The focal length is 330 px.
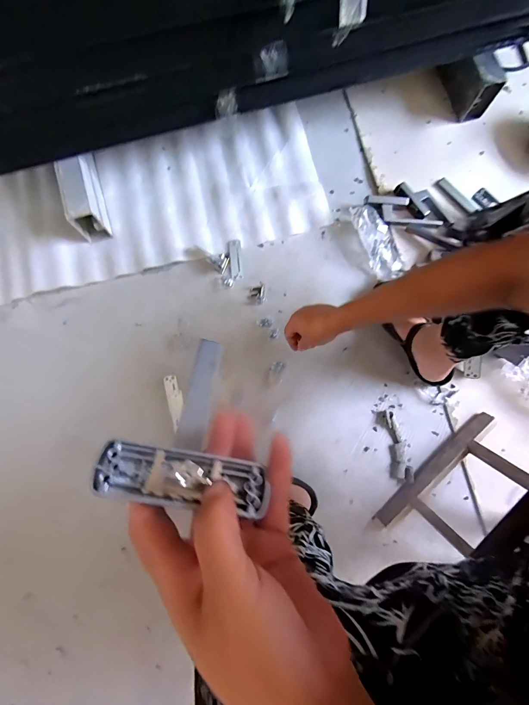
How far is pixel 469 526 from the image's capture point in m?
0.659

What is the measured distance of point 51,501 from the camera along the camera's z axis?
706mm

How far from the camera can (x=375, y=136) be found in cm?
83.2

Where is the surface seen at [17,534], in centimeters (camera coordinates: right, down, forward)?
(-51.7, 38.3, 68.8)

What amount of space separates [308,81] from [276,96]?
72 mm

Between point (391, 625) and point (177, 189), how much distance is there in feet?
2.888

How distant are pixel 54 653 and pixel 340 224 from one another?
1101 mm

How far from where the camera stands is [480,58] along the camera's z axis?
0.745m

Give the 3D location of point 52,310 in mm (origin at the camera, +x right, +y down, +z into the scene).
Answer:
(-486, -97, 752)

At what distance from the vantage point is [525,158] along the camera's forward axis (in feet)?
2.690

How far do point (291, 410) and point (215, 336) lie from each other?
0.237 m

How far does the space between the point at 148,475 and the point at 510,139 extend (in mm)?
1111

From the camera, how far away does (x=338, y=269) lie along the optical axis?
0.784 metres

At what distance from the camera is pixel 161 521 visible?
0.186m

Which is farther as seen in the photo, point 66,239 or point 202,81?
point 66,239

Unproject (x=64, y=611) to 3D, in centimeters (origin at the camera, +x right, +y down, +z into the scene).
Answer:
(-40.4, 52.4, 66.2)

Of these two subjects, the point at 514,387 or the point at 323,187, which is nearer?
the point at 514,387

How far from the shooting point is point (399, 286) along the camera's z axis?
0.388 m

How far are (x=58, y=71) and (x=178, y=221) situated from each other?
12.35 inches

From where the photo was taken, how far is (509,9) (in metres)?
0.677

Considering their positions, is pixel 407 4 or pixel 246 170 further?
pixel 246 170
